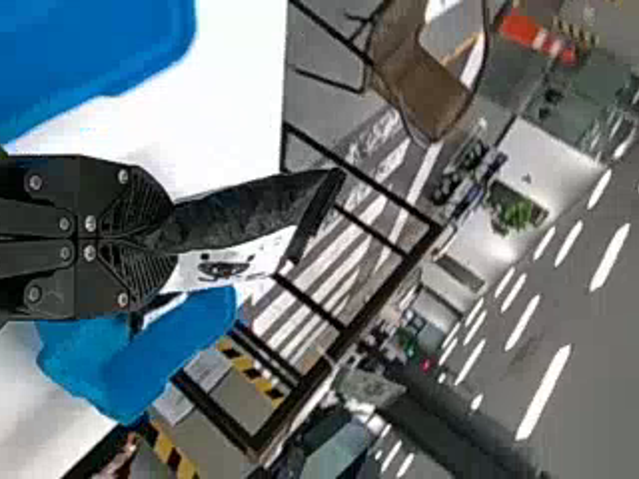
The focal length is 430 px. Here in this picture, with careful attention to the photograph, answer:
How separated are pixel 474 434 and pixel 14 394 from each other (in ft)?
5.98

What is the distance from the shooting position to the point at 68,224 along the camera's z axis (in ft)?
0.46

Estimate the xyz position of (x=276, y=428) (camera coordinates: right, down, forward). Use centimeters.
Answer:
(-13.3, 58.2, 132.8)

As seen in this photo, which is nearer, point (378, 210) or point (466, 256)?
point (378, 210)

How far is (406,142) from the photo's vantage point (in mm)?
4319

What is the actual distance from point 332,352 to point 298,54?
1303mm

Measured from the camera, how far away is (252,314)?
3.73 m

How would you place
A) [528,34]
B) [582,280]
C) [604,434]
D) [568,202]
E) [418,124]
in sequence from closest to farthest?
1. [418,124]
2. [604,434]
3. [528,34]
4. [582,280]
5. [568,202]

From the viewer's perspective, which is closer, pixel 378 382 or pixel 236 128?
pixel 236 128

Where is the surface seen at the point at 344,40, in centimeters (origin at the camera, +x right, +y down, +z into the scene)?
(8.2, -66.2, 143.1)

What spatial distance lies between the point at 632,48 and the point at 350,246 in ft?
17.62

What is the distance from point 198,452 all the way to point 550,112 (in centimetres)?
899.4

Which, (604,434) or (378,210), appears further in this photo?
(378,210)

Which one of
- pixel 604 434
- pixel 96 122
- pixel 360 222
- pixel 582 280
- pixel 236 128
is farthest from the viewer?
pixel 582 280

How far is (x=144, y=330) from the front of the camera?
0.69m

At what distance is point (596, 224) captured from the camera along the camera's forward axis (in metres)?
7.11

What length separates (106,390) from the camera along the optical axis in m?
0.62

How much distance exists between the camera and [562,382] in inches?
172.12

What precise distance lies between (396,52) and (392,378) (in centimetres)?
143.6

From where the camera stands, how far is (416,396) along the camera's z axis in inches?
76.98

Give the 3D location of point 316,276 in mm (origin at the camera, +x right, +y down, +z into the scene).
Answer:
(-35, 391, 4591)

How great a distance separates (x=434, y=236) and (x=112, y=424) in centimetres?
139.1

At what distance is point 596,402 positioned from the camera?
12.222 feet
